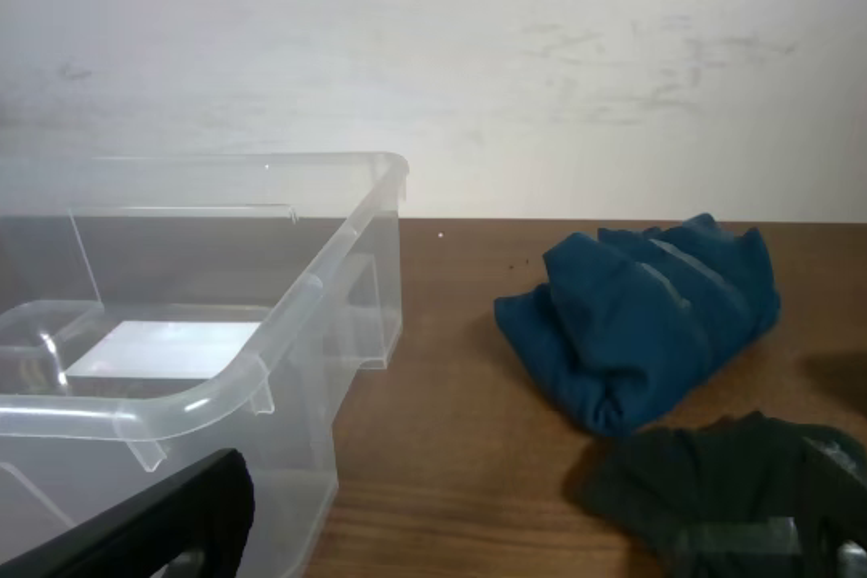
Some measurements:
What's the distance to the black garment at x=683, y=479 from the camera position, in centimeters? 25.6 cm
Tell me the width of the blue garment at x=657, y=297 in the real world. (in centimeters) 11.4 cm
